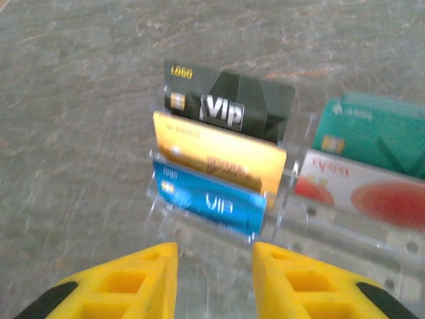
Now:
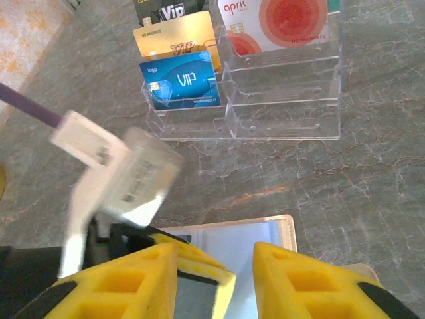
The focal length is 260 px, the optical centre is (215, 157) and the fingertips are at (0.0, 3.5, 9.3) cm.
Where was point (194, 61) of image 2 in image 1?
[238, 196]
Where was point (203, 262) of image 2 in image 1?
out of view
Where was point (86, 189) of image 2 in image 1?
out of view
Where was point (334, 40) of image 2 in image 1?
out of view
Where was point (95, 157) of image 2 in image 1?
out of view
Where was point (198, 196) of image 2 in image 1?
out of view
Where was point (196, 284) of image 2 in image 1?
out of view
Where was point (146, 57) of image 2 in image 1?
[164, 149]
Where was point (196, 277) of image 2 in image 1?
out of view
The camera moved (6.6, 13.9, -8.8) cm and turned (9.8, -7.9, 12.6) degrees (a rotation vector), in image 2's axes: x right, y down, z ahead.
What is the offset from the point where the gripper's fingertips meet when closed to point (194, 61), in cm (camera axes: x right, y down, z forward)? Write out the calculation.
In image 1: (238, 196)
Lens distortion: small
With the camera's turn undone = (238, 196) rotated by (-9.8, 7.9, -12.6) degrees = (290, 234)
Disparity in y = 234 − 61 = 173 px
Pixels from centre = 234 − 157 = 77 px
Depth = (focal length × move down − pixels from centre × move ahead) / disparity = (260 × 13.9 − 77 × (-8.8)) / 173 = (3614 − (-677.6)) / 173 = 4291.6 / 173 = 24.8 cm
Right of the camera = (x − centre x) × depth / focal length = (194 − 215) × 24.8 / 260 = -2.0 cm
Down from the camera = (y − centre y) × depth / focal length = (61 − 157) × 24.8 / 260 = -9.2 cm
From the fingertips = (right, down, depth) − fingertips = (-2.0, -9.2, 24.8) − (0.0, 3.5, 9.3) = (-2.0, -12.7, 15.5) cm
If I closed now, would that point be between the fingertips? no
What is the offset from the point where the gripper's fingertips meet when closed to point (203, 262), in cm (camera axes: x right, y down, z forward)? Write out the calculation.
In image 1: out of view, so can't triangulate
Depth ≈ 16.8 cm
Right of the camera = (x − centre x) × depth / focal length = (203 − 215) × 16.8 / 260 = -0.8 cm
Down from the camera = (y − centre y) × depth / focal length = (262 − 157) × 16.8 / 260 = 6.8 cm
From the fingertips = (right, down, depth) − fingertips = (-0.8, 6.8, 16.8) − (0.0, 3.5, 9.3) = (-0.8, 3.3, 7.5) cm
If I closed now, would that point be between the fingertips? no
